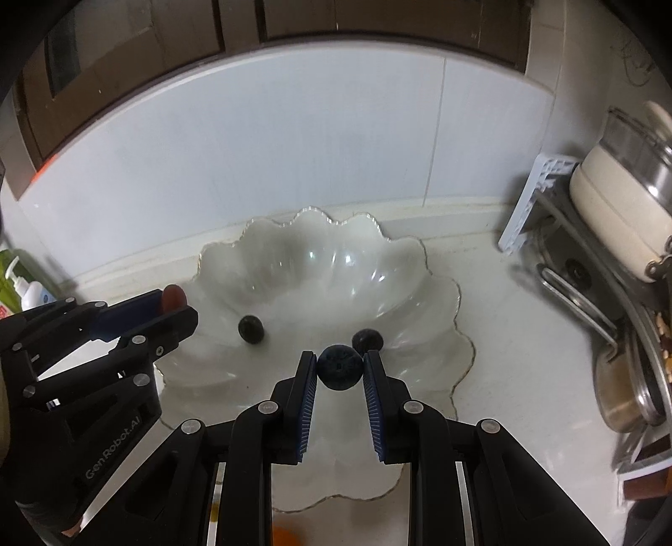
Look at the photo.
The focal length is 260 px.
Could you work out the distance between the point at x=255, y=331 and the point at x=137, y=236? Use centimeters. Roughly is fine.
Just about 22 cm.
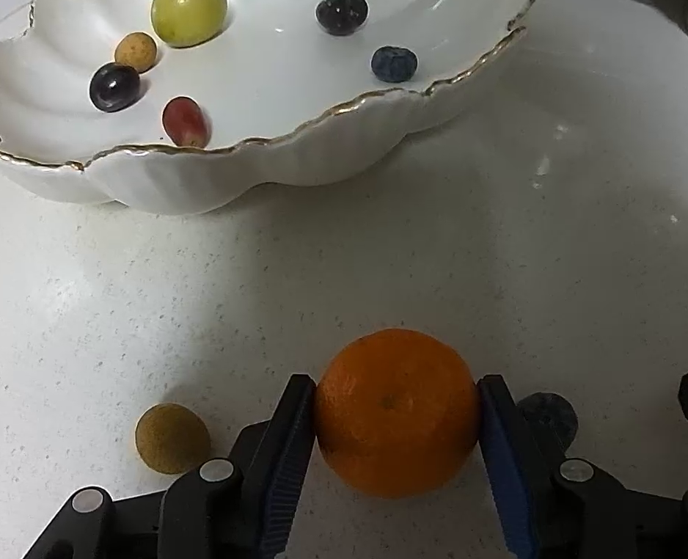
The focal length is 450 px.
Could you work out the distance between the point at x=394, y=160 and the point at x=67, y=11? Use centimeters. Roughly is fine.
Just about 23 cm.
